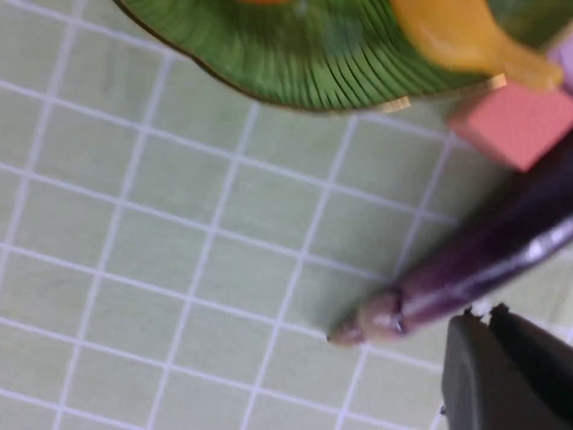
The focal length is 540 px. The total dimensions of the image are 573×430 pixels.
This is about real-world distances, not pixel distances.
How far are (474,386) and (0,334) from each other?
27.1 centimetres

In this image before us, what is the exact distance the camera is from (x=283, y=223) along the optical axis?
0.276 metres

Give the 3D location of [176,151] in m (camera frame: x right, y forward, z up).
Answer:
(-0.055, 0.272, 0.032)

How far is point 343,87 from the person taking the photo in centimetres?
24.0

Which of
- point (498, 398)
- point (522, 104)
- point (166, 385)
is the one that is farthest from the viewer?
point (166, 385)

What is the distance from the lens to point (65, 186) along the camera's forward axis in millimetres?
274

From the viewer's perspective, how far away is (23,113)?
27.0cm

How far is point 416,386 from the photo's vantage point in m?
0.288

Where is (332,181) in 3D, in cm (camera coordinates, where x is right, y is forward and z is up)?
(2.3, 27.3, 1.7)

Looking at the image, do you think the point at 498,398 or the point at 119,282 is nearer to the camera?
the point at 498,398

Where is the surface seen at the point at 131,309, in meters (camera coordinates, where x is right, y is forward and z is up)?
(-0.082, 0.282, -0.050)

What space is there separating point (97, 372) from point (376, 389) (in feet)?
0.490

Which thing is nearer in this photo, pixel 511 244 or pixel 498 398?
pixel 498 398

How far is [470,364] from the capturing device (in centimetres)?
9.1

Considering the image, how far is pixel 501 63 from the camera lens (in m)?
0.215

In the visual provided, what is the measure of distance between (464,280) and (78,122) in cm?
20.0

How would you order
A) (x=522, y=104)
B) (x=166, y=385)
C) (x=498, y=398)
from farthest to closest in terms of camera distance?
(x=166, y=385) → (x=522, y=104) → (x=498, y=398)

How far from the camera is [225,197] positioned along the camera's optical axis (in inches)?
10.81

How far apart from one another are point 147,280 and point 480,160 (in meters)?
0.179

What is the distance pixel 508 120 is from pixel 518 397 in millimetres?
175

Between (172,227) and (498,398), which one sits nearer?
(498,398)

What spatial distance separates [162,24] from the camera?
0.761ft

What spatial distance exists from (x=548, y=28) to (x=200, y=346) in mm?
220
